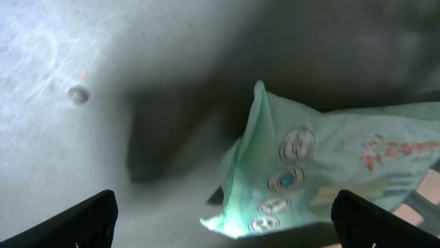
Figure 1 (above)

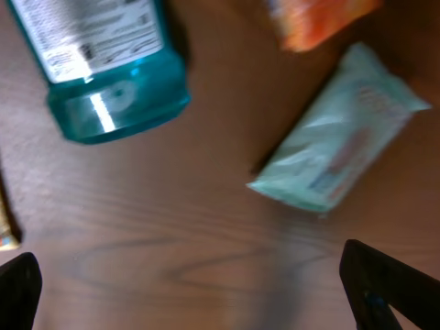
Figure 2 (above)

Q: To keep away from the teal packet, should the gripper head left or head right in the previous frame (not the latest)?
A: Left.
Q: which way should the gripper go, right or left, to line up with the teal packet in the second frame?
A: Right.
